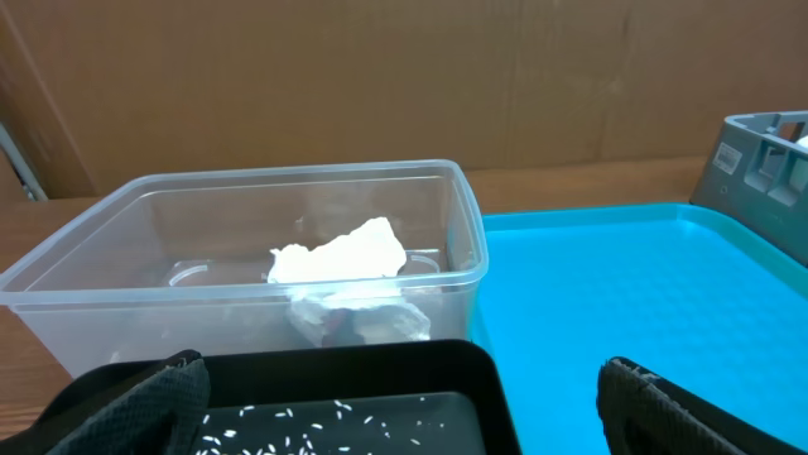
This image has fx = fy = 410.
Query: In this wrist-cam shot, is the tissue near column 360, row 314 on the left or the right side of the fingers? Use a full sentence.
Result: From the hand's current position, the tissue near column 360, row 314 is to the left.
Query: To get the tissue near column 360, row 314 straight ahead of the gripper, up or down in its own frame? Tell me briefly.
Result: The gripper should go down.
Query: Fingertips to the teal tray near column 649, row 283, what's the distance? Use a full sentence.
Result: The teal tray is located 35.6 cm from the end effector's fingertips.
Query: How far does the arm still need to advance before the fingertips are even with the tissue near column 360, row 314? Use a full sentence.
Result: Only counting the approach direction, the tissue near column 360, row 314 is forward of the fingertip plane by 13.6 cm.
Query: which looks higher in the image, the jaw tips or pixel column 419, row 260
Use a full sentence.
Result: Pixel column 419, row 260 is higher in the image.
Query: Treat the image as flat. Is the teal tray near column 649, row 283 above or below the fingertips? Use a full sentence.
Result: In the image, the teal tray near column 649, row 283 is above the fingertips.
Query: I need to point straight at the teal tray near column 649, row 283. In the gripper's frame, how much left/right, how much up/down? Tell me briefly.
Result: Go 22.3 cm to the right and 13.6 cm down.
